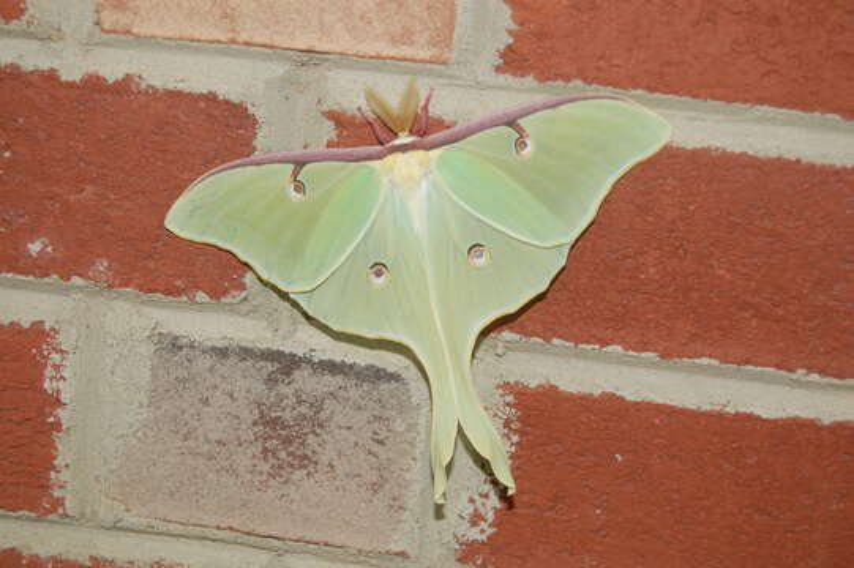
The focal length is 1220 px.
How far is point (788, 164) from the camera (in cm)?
33.3
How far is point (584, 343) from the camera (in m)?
0.34
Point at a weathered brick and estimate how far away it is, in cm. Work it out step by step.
Pixel: (272, 447)
Edge pixels: (133, 428), (420, 466)
Size in pixels = sqrt((420 - 133)**2 + (466 - 428)**2) = 290 px
Real size ~ 8.6 cm
Distance from the camera = focal length * real size / size in pixels = 1220 * 8.6 / 290 = 36.2 cm
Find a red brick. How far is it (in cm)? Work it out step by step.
Pixel: (704, 262)
Edge pixels: (330, 144), (851, 276)
Size in pixels = sqrt((851 - 330)**2 + (276 - 144)**2) = 537 px
Real size ~ 15.0 cm
Distance from the camera = focal length * real size / size in pixels = 1220 * 15.0 / 537 = 34.1 cm
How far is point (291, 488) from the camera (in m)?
0.36
